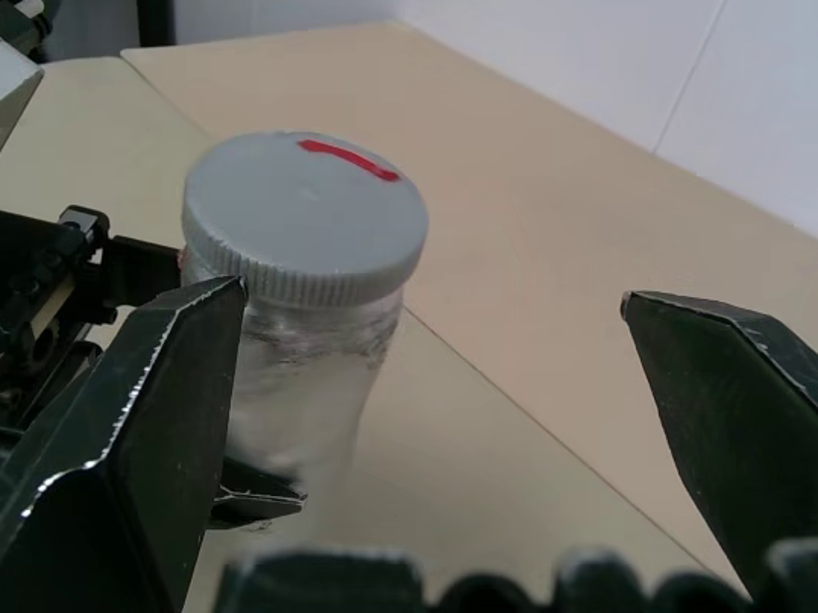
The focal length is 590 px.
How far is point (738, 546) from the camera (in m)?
0.072
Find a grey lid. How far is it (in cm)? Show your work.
Position in the image: (305, 214)
Opposite edges: (182, 219), (427, 219)
Size in pixels = 427 - 182 = 245 px
True size ≈ 5.0 cm
Depth = focal length · true size / size in pixels = 590 · 5.0 / 245 = 12.0 cm
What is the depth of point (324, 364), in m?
0.121
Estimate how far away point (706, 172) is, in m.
0.619
